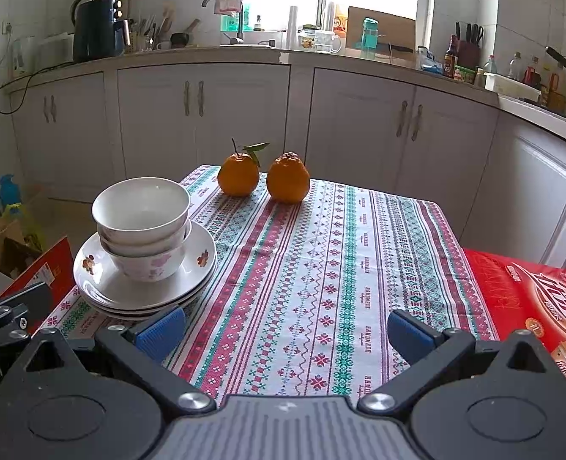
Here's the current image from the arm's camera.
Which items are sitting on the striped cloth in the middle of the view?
two oranges, stacked bowls, stacked plates

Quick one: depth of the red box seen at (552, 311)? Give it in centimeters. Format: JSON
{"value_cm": 37.6}

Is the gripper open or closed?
The gripper is open, with its two blue-tipped fingers spread wide apart.

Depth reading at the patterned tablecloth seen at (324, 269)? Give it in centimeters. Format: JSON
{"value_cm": 43.2}

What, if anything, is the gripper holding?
nothing

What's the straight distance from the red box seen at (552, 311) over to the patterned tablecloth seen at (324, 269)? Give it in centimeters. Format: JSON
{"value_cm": 41.2}

